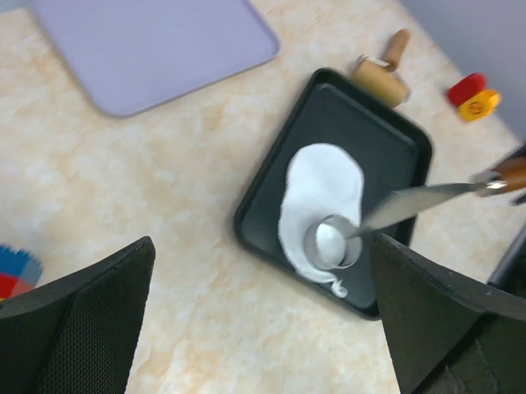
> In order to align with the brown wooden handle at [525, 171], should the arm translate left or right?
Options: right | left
right
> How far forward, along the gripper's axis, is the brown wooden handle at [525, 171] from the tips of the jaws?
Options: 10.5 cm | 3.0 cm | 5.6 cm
10.5 cm
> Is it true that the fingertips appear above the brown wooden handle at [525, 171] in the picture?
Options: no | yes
no
